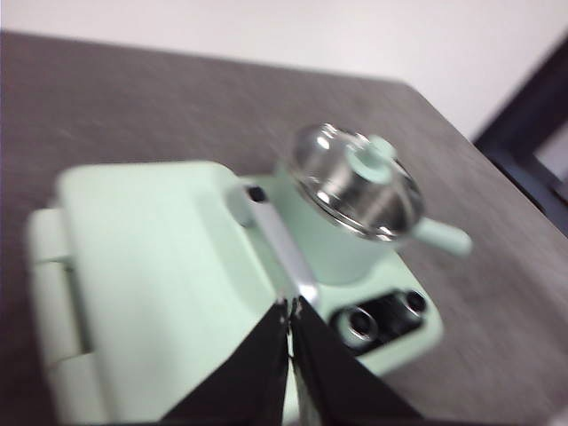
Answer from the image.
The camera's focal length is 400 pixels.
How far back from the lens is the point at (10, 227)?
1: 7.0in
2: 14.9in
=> 2
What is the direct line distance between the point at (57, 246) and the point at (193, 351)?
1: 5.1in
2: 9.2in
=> 1
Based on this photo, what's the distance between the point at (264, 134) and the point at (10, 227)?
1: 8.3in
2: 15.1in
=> 2
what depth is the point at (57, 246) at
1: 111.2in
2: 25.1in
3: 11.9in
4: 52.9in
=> 3
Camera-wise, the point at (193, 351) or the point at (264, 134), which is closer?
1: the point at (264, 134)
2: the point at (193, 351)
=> 2
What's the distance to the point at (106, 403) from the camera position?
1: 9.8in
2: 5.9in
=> 1
